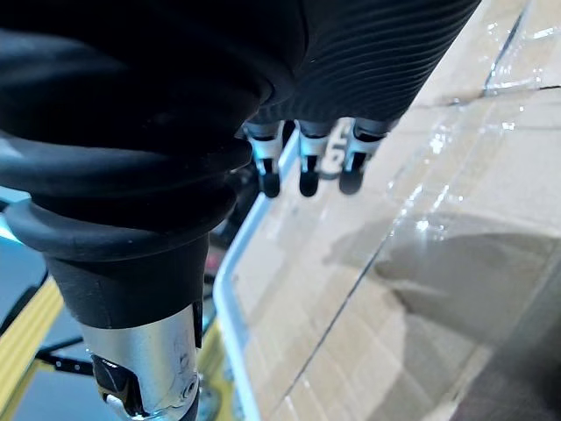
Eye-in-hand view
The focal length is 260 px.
The image puts the point at 340,104 at a depth of 8.9 cm.
The point at 319,76 lies at roughly 7.6 cm from the camera.
Measured from the camera, the closer of the point at 507,367 and the point at 193,240 is the point at 193,240.
The point at 428,49 is more remote from the camera than the point at 244,62 by 2.3 cm.
The point at 157,271 appears at a camera distance of 6.3 cm.
